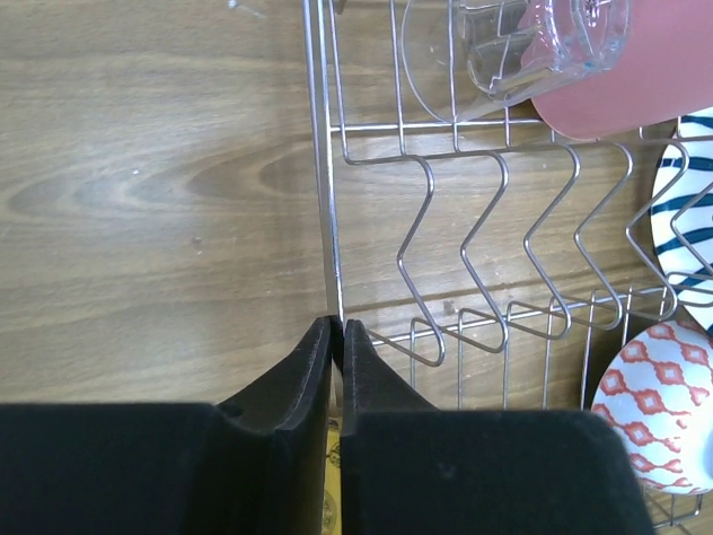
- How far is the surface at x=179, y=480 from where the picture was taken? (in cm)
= 3.0
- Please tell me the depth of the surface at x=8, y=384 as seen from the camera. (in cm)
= 21.2
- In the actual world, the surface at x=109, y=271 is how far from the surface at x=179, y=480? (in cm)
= 21.5
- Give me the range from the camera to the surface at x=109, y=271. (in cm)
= 21.5
